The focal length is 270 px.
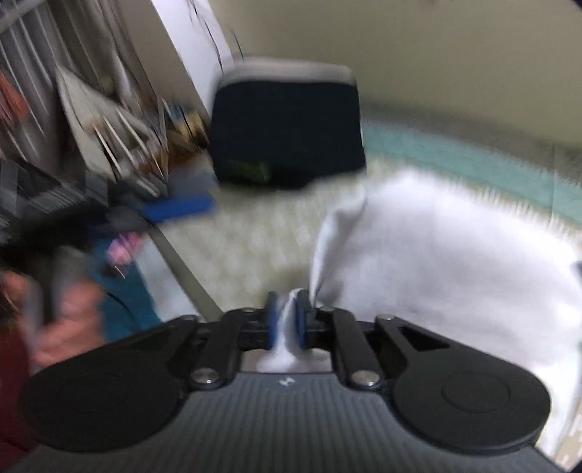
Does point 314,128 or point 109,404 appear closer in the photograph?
point 109,404

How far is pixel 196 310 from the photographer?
269 mm

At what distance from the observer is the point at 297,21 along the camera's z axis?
0.40 meters

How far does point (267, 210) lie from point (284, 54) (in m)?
0.40

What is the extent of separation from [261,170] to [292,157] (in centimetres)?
4.1

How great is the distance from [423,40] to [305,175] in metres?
0.28

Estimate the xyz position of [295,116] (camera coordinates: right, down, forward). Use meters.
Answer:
(0.013, -0.148, 0.322)

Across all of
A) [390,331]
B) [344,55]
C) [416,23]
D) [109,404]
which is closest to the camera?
[109,404]

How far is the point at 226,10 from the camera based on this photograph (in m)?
0.47

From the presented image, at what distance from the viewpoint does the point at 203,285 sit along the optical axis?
291mm

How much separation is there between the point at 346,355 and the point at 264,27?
62.8 centimetres

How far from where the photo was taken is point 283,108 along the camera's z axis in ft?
1.05

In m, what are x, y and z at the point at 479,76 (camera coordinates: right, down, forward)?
(0.269, -0.216, 0.254)

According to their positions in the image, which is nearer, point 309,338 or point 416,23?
point 309,338

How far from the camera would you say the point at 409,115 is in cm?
37.8

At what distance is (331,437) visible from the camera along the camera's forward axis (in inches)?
1.49

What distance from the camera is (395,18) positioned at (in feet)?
0.92

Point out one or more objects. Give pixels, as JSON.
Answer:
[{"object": "white garment", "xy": [435, 255]}]
